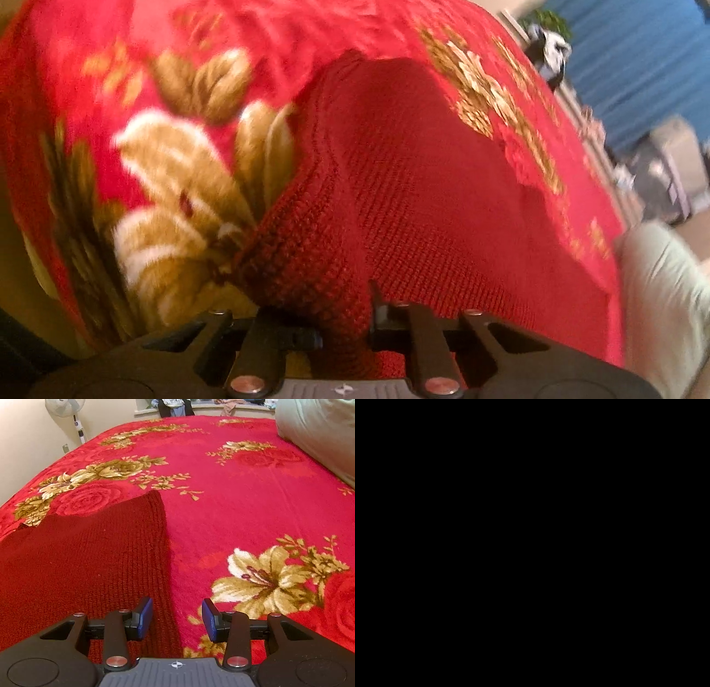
[request] What's the range from the camera to the surface at (x=213, y=569)? Answer in a sentence.
[reply] The distance from the camera to the surface at (x=213, y=569) is 0.255 metres.
[request] please estimate depth for the surface at (x=63, y=467)
Answer in a sentence.
[reply] The surface at (x=63, y=467) sits 0.729 metres from the camera.
[request] Estimate how far the blanket near (x=234, y=493) lies from the surface at (x=96, y=418) in the physical scene. Answer in a sentence.
[reply] The distance of the surface at (x=96, y=418) from the blanket near (x=234, y=493) is about 1.990 metres.
[request] is the blanket near (x=234, y=493) nearer to camera compared to the surface at (x=175, y=406)
True or false?
[reply] True.
[request] The surface at (x=91, y=444) from the surface at (x=175, y=406), distance? Answer in a sentence.
[reply] In the real scene, the surface at (x=91, y=444) and the surface at (x=175, y=406) are separated by 1.013 metres, point to point.
[request] Give me the range from the camera to the surface at (x=312, y=476). Answer in a sentence.
[reply] From the viewpoint of this photo, the surface at (x=312, y=476) is 0.464 metres away.
[request] Please report the distance between the lens and the surface at (x=91, y=444). Answer in a sentence.
[reply] Seen from the camera, the surface at (x=91, y=444) lies at a depth of 0.971 metres.
[request] depth of the surface at (x=96, y=418)
Answer in a sentence.
[reply] Along the camera's viewing axis, the surface at (x=96, y=418) is 1.696 metres out.
